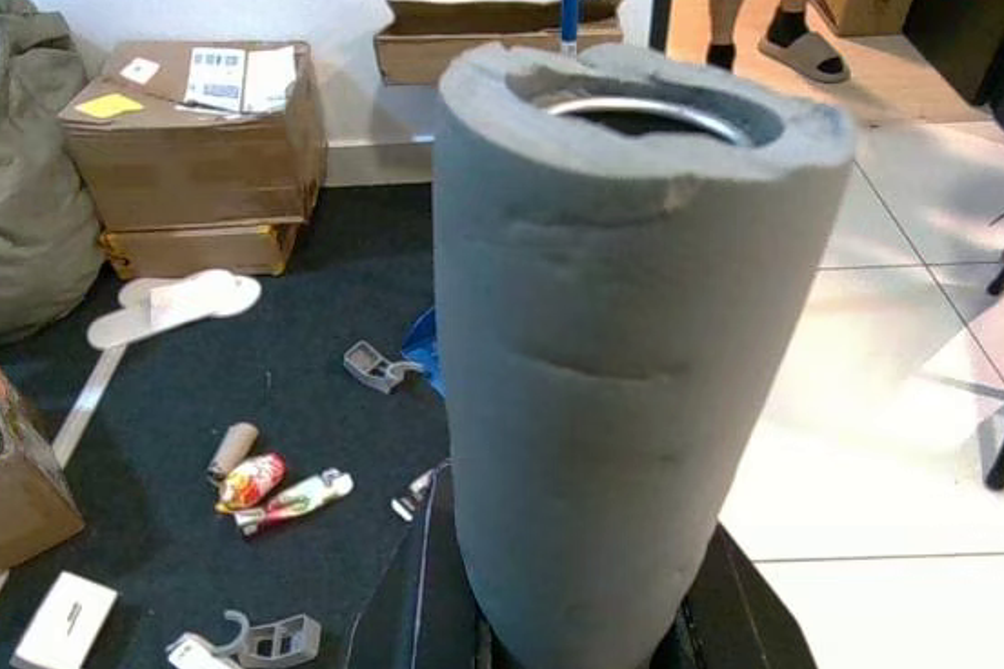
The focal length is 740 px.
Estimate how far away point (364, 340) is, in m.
1.238
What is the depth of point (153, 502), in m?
1.037
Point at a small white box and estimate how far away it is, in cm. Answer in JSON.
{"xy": [59, 639], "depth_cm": 85.8}
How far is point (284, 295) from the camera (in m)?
1.326
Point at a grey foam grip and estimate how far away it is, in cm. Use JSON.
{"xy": [624, 279], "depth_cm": 5.6}
